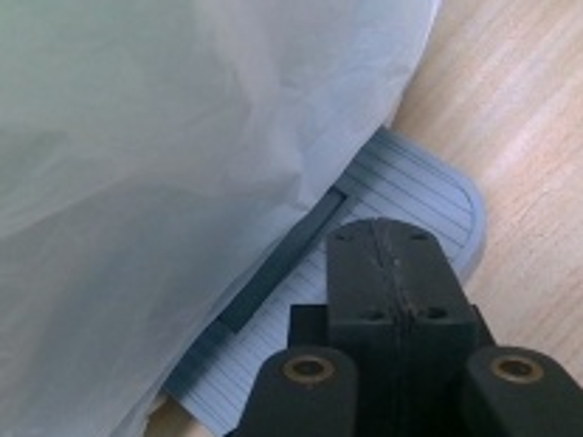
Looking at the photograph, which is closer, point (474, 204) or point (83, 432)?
point (83, 432)

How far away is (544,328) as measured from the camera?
0.11 m

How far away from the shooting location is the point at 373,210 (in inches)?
4.75

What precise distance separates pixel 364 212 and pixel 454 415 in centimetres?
5.4

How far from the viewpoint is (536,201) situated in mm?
123

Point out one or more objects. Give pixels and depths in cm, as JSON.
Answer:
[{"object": "white bag", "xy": [15, 190], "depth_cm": 5.0}, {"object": "grey pedal", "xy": [406, 198], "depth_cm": 12.0}]

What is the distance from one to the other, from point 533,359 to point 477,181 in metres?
0.07

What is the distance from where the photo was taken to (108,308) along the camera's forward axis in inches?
3.35

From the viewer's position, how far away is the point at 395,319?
0.239 feet

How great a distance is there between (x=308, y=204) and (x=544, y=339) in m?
0.05

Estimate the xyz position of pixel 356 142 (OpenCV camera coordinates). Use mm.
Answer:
(11, -12, 101)

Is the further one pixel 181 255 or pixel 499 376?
pixel 181 255

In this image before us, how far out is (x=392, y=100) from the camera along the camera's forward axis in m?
0.10

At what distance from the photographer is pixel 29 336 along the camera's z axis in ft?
0.25

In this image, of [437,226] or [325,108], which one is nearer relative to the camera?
[325,108]

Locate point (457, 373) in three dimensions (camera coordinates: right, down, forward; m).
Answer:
(0.020, 0.019, 0.072)

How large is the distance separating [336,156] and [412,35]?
0.02m

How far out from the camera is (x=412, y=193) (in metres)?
0.12
